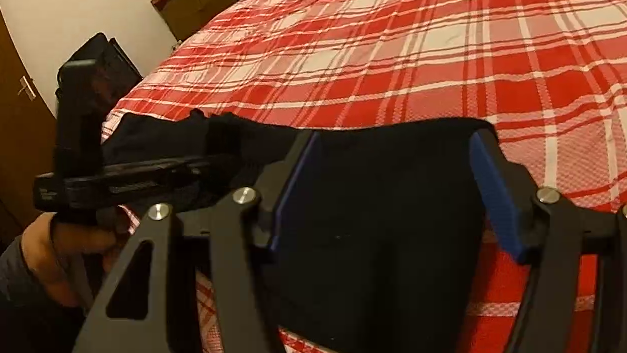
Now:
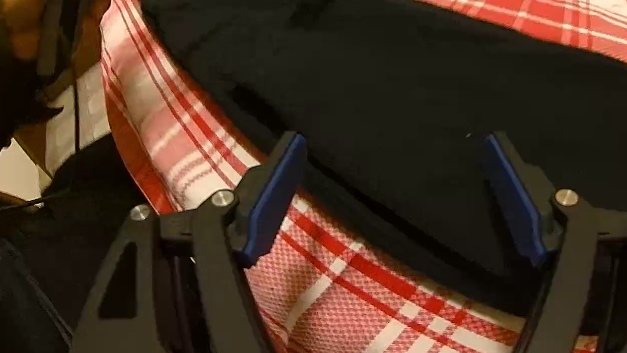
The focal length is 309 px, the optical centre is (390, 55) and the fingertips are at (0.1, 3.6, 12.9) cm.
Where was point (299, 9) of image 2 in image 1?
[210, 170]
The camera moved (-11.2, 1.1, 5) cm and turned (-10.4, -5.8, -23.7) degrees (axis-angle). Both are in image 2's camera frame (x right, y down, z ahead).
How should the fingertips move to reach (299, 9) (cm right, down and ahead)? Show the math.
In image 1: (210, 170)
Lens distortion: too large to triangulate
Depth ≈ 22.6 cm
Right of the camera ≈ -6.9 cm
Down from the camera ≈ -3.5 cm
Offset = (right, down, depth) - fingertips = (-6.9, -3.5, 22.6) - (0.1, 3.6, 12.9) = (-7.0, -7.1, 9.7) cm
Between the fingers? no
